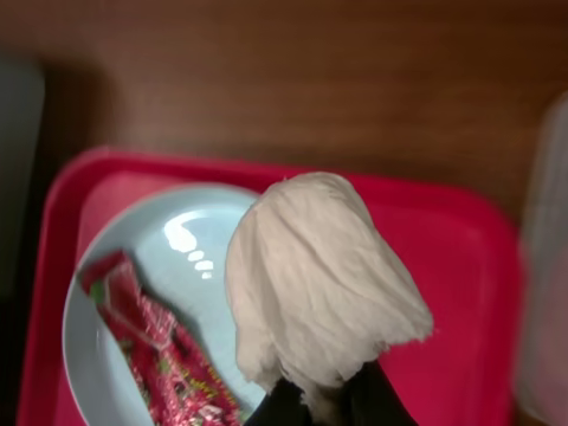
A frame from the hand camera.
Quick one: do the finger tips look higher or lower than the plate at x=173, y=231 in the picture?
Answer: Lower
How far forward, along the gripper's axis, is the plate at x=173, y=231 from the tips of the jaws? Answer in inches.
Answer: Approx. 6 inches
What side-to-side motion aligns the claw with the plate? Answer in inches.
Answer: Left 4 inches
